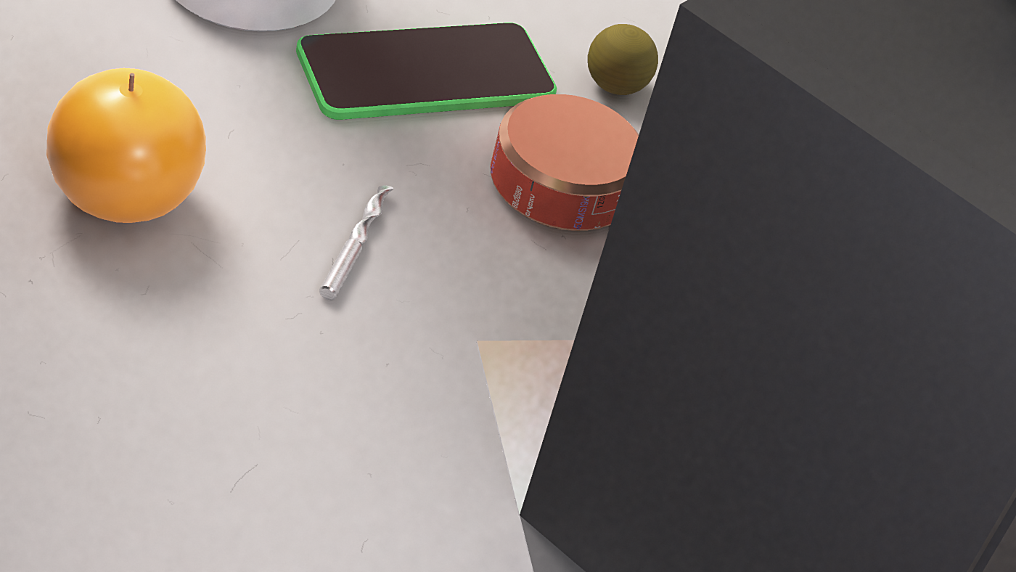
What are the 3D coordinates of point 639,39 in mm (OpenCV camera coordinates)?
(79, -147, 1165)

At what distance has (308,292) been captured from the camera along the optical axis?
40.21 inches

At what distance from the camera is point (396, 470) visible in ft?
3.11

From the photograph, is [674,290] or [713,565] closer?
[674,290]

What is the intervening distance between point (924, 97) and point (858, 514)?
17.3 cm

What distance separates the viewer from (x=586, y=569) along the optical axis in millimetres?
922

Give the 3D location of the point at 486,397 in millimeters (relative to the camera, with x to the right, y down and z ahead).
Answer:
(-11, 57, 993)

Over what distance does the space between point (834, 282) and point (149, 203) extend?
403 millimetres

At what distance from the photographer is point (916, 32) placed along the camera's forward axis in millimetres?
748

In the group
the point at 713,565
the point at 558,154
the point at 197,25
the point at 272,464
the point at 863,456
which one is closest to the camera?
the point at 863,456

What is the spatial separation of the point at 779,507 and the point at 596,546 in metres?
0.12

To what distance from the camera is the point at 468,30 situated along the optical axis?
3.920 ft

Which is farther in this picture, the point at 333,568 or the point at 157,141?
the point at 157,141

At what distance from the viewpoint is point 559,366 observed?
1016 millimetres

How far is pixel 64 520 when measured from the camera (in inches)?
34.99

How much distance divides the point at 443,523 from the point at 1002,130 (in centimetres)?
34.7

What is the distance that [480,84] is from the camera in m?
1.16
